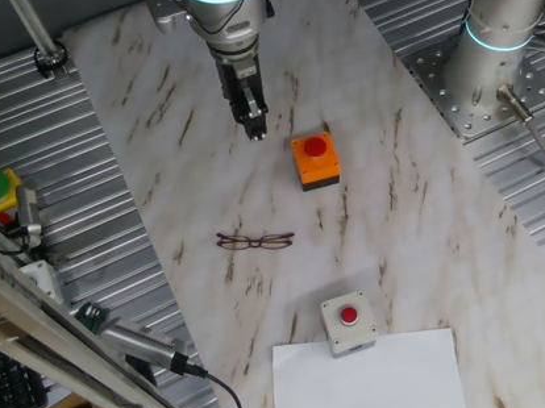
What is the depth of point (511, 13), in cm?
100.8
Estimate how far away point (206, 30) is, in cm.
73.2
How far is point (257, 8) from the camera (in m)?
0.729
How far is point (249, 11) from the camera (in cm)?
71.8
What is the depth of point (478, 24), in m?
1.063
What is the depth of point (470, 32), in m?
1.095
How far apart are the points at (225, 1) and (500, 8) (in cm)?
51.2
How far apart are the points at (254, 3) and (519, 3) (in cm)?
48.1
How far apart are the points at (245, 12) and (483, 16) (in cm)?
49.0
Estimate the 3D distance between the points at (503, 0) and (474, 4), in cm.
7.0
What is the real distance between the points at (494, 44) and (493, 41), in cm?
0.7
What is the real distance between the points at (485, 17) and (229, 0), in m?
0.516
